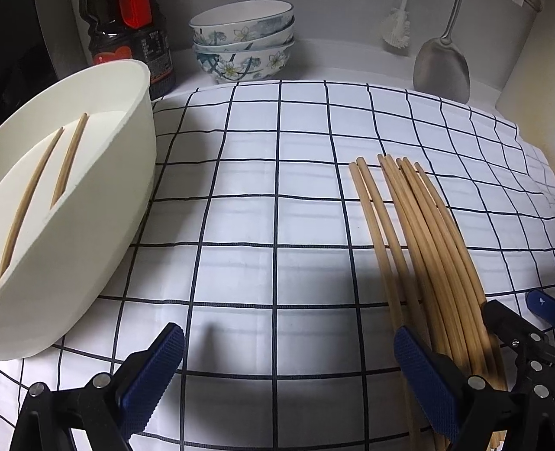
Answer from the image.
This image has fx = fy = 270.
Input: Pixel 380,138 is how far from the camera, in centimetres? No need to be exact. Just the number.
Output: 23
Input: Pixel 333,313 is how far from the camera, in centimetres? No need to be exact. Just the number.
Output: 14
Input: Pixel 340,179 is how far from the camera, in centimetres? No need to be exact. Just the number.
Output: 20
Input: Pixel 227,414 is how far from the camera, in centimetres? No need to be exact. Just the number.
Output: 11
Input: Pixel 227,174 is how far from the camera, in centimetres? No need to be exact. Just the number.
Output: 20
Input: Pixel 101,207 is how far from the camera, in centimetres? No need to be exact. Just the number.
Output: 11
